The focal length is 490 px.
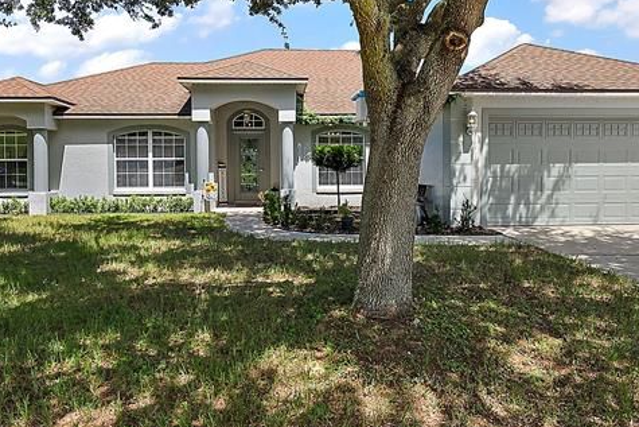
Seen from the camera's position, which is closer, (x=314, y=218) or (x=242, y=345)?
(x=242, y=345)

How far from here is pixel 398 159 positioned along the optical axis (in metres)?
4.59

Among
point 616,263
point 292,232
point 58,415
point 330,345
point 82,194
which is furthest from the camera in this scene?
point 82,194

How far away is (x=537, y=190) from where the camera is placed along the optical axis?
36.6ft

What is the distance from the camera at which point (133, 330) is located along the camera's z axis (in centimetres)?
468

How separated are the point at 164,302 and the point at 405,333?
9.04ft

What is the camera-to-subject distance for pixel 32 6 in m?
10.5

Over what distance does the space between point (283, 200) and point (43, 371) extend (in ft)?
30.8

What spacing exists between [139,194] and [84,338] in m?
12.1

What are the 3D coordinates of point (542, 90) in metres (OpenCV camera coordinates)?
(4.75, -2.62, 10.26)

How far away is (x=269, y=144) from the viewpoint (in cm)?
1680

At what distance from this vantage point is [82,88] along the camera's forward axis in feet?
55.8

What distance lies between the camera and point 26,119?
47.9 ft

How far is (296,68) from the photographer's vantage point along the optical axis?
64.1 ft

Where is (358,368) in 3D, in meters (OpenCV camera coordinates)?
(0.30, 1.20, 3.89)

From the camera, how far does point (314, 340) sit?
4.43 metres

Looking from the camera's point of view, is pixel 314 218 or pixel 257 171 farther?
pixel 257 171

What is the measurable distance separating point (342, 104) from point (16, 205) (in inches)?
424

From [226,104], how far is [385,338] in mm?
12188

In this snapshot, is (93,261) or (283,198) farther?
(283,198)

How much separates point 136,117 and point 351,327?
13059 mm

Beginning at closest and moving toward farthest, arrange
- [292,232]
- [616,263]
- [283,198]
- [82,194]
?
[616,263], [292,232], [283,198], [82,194]

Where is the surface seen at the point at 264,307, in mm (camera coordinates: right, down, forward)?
(-599, 1002, 5334)
